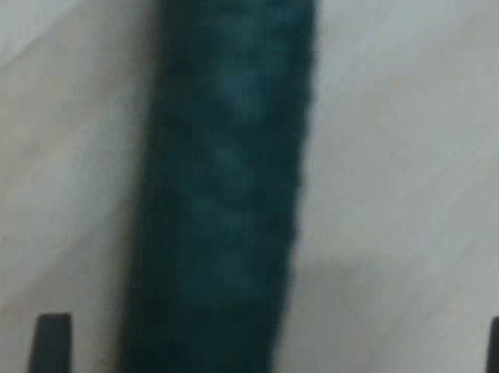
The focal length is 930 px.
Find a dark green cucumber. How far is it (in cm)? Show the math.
Location: (216, 232)
Edges: (147, 134), (301, 150)
Span in pixels = √((301 - 147)² + (150 - 134)²) = 155 px
True span ≈ 3.8 cm
Depth = focal length × true span / span in pixels = 930 × 3.8 / 155 = 22.8 cm
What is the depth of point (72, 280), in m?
0.232
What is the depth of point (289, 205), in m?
0.222
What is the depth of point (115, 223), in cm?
23.5
